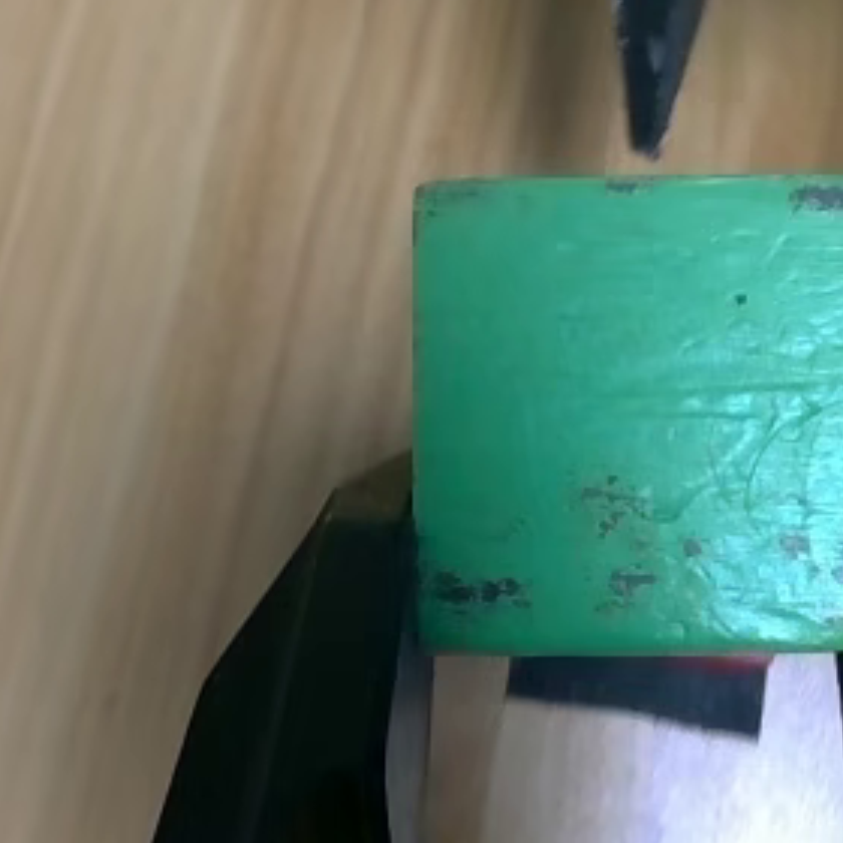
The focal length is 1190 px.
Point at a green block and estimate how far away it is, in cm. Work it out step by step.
Position in the image: (660, 416)
Edges: (652, 183), (658, 653)
Span in pixels = sqrt((658 - 652)^2 + (653 - 183)^2) = 470 px
True span ≈ 3.7 cm
Distance = focal length * true span / span in pixels = 1190 * 3.7 / 470 = 9.4 cm
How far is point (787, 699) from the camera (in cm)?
23.1
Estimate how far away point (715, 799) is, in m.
0.226
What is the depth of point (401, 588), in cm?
8.9
